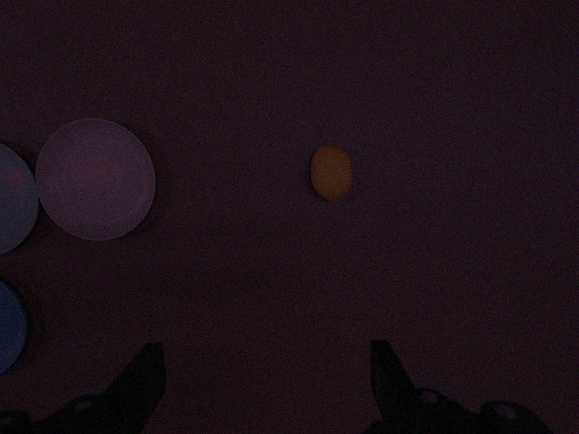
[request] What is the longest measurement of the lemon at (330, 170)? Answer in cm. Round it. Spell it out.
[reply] nine centimetres
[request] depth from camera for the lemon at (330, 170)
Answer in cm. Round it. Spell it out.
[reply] fifty-one centimetres
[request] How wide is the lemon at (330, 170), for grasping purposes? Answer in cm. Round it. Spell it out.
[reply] six centimetres
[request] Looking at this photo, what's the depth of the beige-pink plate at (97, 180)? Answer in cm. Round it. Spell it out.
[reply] fifty-seven centimetres
